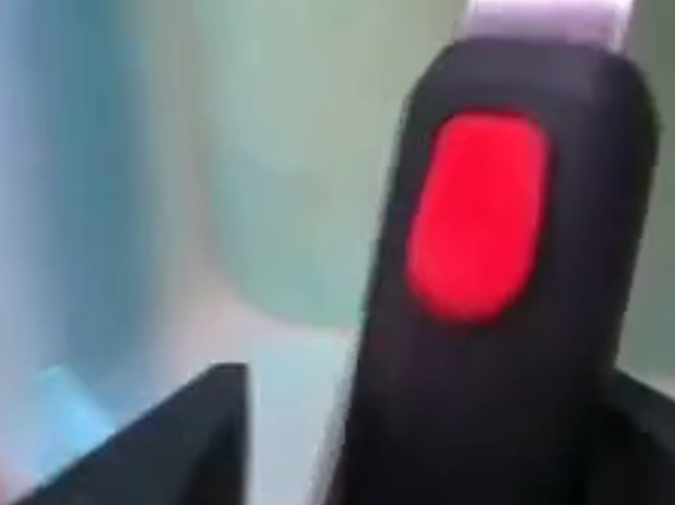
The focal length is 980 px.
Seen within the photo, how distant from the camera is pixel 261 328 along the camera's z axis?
0.229 metres

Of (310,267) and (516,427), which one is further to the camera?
(310,267)

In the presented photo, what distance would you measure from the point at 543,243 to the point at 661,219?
0.093 meters

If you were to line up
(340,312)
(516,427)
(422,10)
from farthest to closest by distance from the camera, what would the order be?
(340,312) > (422,10) > (516,427)

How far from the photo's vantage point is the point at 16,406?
0.191 m

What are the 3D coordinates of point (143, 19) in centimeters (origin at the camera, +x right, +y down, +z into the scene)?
(-4.3, -5.1, 21.3)

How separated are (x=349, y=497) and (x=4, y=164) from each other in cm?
12.2

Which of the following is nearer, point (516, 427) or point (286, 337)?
point (516, 427)

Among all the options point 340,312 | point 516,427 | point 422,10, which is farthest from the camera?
point 340,312

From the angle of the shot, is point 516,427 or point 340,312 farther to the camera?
point 340,312

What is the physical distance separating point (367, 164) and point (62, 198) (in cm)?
6.4

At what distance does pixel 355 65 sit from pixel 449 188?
4.31 inches

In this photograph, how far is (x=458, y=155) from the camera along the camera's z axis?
92 mm

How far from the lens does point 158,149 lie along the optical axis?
22.2cm

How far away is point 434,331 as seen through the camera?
91 millimetres

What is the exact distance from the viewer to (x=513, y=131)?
0.296 ft

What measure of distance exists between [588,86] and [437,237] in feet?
0.065

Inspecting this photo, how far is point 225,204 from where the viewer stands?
22.4 centimetres

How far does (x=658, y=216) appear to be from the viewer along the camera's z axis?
0.573ft

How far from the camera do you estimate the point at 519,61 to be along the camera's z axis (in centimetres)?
9.3

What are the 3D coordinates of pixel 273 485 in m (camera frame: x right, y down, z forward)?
(-0.016, 0.058, 0.243)

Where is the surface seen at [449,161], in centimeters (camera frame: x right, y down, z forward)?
(1.0, -0.9, 9.2)

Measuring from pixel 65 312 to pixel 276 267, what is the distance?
4.8 centimetres
